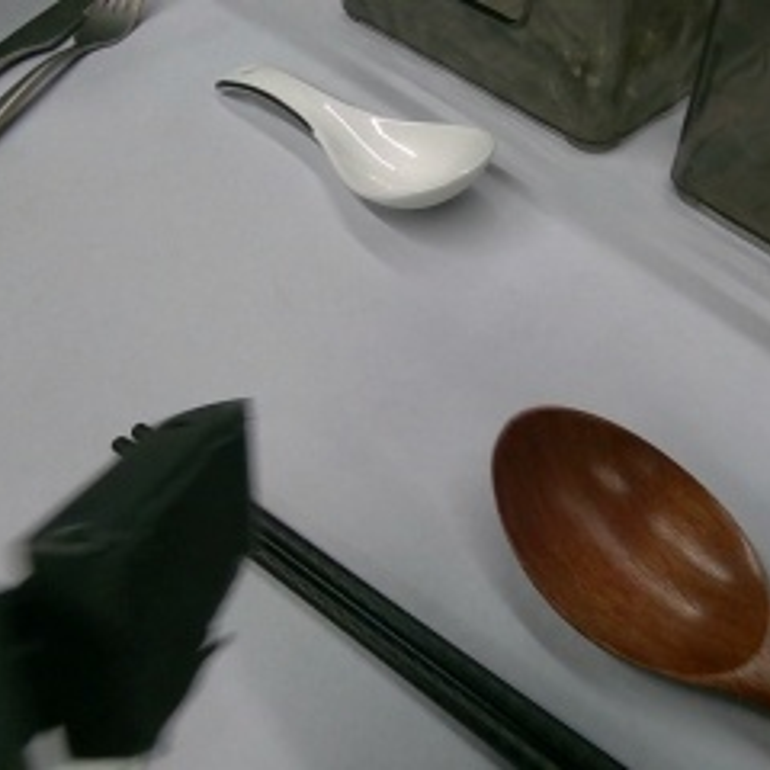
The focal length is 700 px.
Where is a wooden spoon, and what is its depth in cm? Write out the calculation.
Pixel: (643, 556)
Endpoints: (643, 666), (755, 555)
Span in pixels = sqrt((755 - 643)^2 + (666 - 555)^2) = 158 px
Physical span: about 3.2 cm
Depth = focal length * physical span / span in pixels = 700 * 3.2 / 158 = 14.2 cm
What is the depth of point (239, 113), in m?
0.259
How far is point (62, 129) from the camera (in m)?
0.260
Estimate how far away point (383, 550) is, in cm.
15.5
